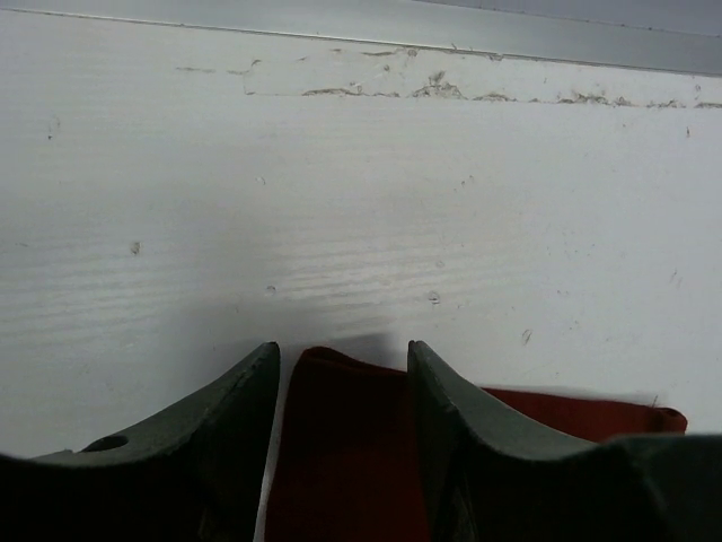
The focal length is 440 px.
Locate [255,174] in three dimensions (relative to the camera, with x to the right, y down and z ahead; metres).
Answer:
(-0.039, -0.034, 0.151)

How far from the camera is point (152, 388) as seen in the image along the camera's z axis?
0.465 ft

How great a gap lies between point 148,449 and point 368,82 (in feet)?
0.463

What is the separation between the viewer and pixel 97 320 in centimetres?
13.8

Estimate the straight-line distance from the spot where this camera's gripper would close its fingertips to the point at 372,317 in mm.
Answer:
19

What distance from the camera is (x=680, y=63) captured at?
204 millimetres

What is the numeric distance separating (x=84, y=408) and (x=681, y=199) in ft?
0.843

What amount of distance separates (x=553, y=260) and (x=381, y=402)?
93 millimetres

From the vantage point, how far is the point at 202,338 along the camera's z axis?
14.6 cm

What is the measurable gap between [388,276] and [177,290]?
73 millimetres

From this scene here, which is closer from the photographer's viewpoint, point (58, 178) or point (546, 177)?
point (58, 178)

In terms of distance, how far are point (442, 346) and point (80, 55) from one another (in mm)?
157

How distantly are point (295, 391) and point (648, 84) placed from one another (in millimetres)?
205

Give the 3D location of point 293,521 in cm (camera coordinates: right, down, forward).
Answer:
(-2.6, 8.7, 15.4)

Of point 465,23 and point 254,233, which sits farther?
point 465,23

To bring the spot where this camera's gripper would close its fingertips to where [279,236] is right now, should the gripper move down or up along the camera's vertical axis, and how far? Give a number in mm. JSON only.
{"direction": "up", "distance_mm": 38}

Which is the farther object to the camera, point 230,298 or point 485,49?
point 485,49

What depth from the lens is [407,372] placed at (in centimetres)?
16.0

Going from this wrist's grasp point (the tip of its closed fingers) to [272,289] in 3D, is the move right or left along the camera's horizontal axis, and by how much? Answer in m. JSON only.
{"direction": "left", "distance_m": 0.025}

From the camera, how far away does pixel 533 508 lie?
5.1 cm

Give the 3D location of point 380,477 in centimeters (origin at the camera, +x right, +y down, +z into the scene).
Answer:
(0.5, 7.5, 16.3)

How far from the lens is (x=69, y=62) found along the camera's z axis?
0.136 meters

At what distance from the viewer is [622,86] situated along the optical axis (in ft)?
0.639

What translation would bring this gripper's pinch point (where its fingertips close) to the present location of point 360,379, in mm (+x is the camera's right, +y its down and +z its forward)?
(5, 14, 12)

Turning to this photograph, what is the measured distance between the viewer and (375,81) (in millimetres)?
163
